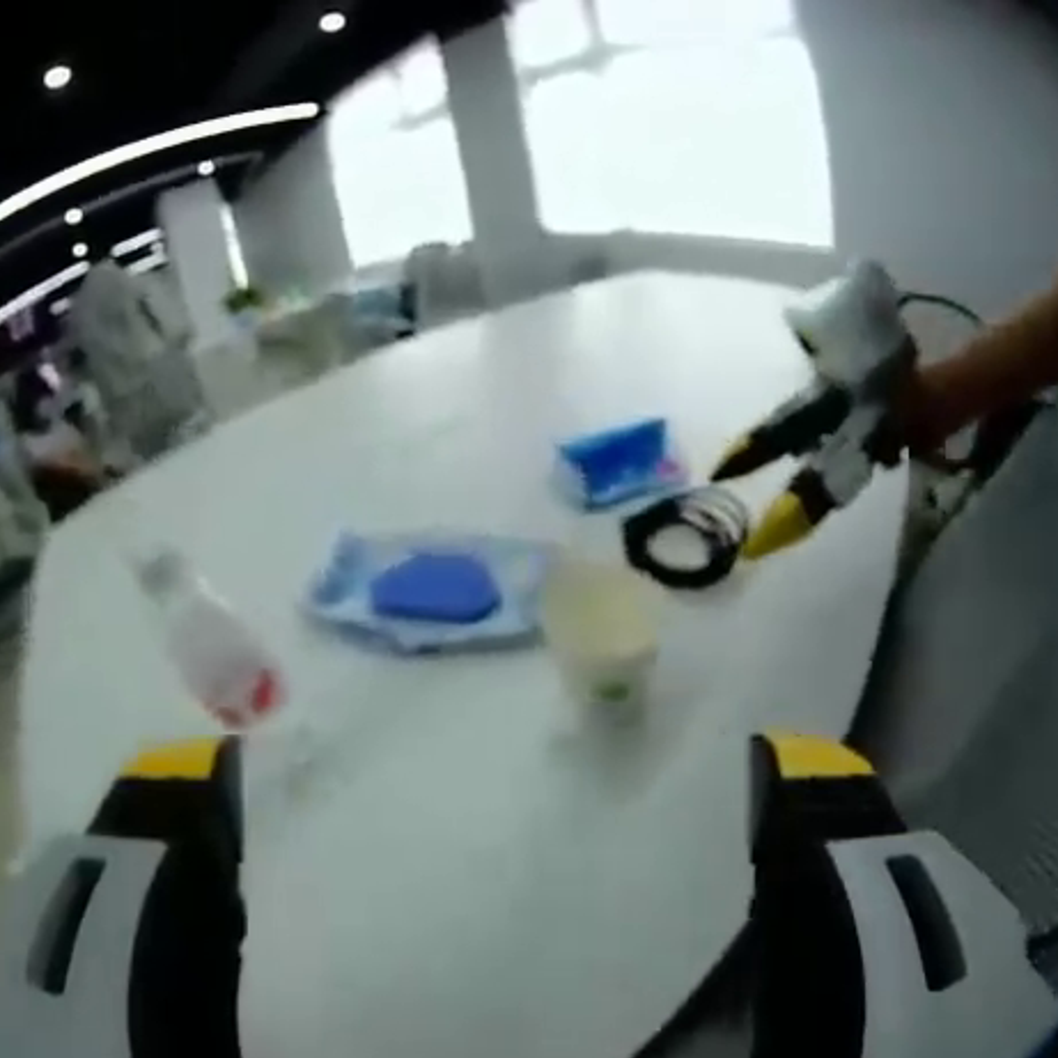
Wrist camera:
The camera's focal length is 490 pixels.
Versus the blue tissue pack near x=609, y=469, is the paper cup closer or farther in camera depth?
Answer: closer
With fingers that open to 1in, is the paper cup narrow enough for the gripper to close around it? (yes/no)
Answer: no
